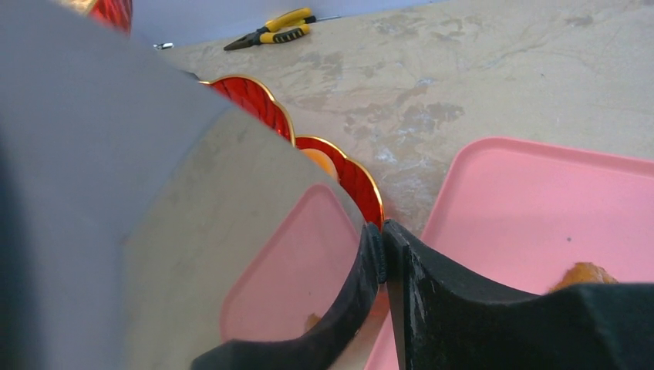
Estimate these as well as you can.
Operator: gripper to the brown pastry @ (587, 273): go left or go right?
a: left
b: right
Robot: b
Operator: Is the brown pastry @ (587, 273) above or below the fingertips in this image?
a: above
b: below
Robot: b
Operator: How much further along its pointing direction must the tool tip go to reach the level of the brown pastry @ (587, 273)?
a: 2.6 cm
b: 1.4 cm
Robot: b
